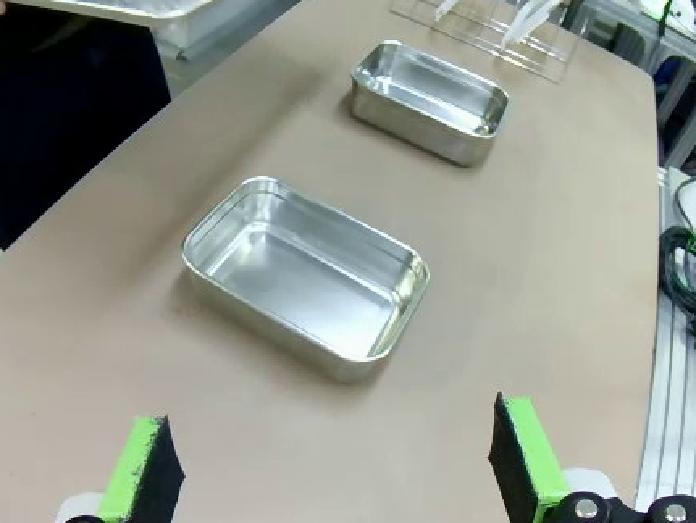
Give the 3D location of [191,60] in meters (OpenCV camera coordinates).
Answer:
(-0.641, -0.830, 2.261)

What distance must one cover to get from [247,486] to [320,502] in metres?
0.05

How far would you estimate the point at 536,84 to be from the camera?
0.85 meters

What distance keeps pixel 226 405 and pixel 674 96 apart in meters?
2.25

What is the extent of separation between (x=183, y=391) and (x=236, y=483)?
0.08m

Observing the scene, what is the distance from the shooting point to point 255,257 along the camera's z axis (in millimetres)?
527

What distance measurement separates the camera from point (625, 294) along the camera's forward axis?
23.71 inches

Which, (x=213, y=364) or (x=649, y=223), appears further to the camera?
(x=649, y=223)

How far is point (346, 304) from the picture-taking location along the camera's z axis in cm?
51.5

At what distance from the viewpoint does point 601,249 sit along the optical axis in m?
0.64

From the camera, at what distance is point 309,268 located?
20.96 inches

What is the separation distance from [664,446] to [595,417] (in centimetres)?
24.6

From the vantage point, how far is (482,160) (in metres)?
0.69

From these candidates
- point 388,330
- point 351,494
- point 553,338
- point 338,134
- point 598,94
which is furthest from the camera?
point 598,94

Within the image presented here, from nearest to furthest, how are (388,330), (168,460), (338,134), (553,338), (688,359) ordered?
(168,460), (388,330), (553,338), (338,134), (688,359)

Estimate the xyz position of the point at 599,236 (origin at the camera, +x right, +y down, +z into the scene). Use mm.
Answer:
(300, -29, 653)

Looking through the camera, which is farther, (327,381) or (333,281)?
(333,281)

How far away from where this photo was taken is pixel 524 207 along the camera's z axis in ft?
2.14

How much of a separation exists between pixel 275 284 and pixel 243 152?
0.18 meters

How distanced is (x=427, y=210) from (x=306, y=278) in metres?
0.17

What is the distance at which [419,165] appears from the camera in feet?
2.16

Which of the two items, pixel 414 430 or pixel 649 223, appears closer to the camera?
pixel 414 430

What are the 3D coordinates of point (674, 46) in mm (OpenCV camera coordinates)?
(1110, -717, 1676)
